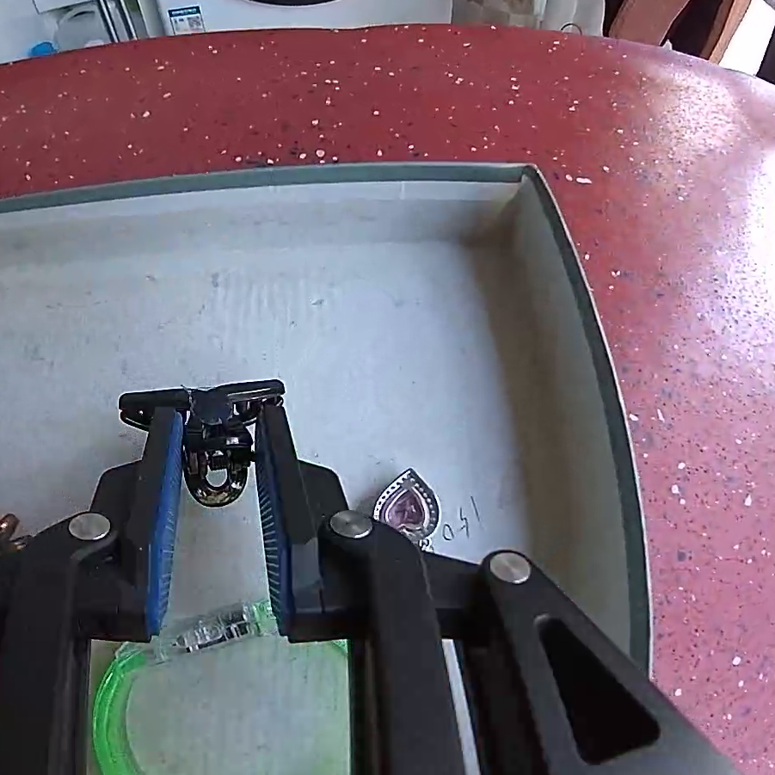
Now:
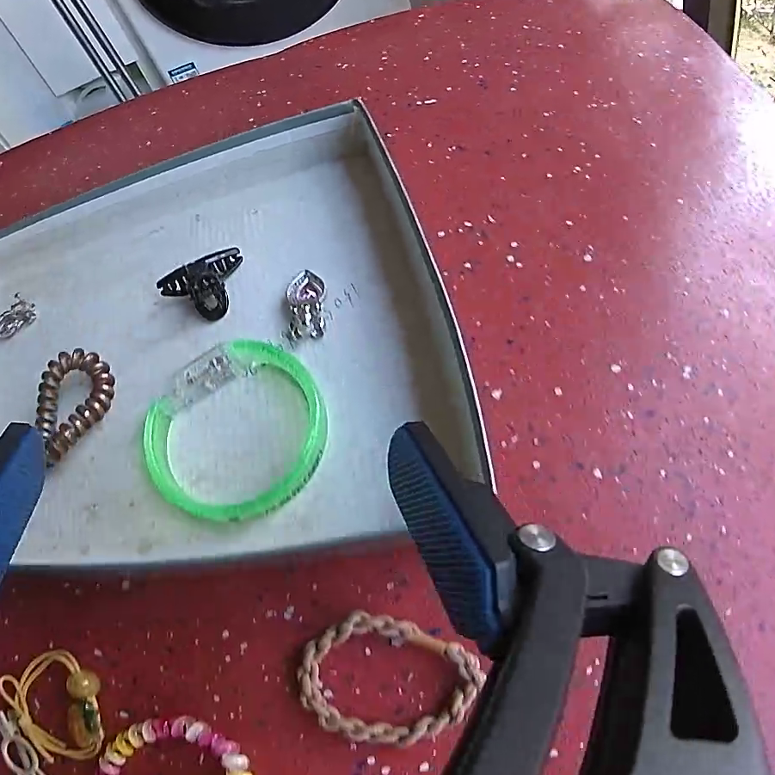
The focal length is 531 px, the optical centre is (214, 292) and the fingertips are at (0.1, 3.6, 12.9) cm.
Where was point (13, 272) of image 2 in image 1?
out of view
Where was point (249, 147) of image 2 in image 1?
[336, 190]
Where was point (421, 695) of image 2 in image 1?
out of view
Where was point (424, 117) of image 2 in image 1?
[578, 204]
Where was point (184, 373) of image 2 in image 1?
[174, 637]
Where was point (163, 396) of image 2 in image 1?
[131, 644]
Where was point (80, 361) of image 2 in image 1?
out of view
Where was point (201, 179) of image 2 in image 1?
[239, 213]
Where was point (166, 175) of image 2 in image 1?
[187, 198]
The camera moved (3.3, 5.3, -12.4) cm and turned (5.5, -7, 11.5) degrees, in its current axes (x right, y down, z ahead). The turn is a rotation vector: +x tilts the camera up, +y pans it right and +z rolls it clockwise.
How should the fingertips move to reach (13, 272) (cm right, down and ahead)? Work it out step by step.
In image 1: out of view, so can't triangulate
Estimated depth ≈ 34.5 cm
Right of the camera ≈ -13.8 cm
Down from the camera ≈ -1.4 cm
From the fingertips = (right, down, depth) − fingertips = (-13.8, -1.4, 34.5) − (0.1, 3.6, 12.9) = (-13.9, -5.0, 21.6) cm
Would closing now pinch that exact spot? no
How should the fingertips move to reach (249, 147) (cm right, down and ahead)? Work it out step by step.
In image 1: (336, 190)
Lens distortion: small
Corrected for the turn = (336, 190) rotated by (-5.5, 7, -11.5) degrees = (385, 210)
Disparity in x = 385 − 249 = 136 px
Pixels from centre = 385 − 214 = 171 px
Depth = (focal length × move right − pixels from centre × move ahead) ÷ disparity = (531 × 3.3 − 171 × (-12.4)) ÷ 136 = (1752.3 − (-2120.4)) ÷ 136 = 3872.7 ÷ 136 = 28.5 cm
Right of the camera ≈ 1.9 cm
Down from the camera ≈ -8.0 cm
From the fingertips = (right, down, depth) − fingertips = (1.9, -8.0, 28.5) − (0.1, 3.6, 12.9) = (1.8, -11.6, 15.6) cm
Would closing now pinch that exact spot? no
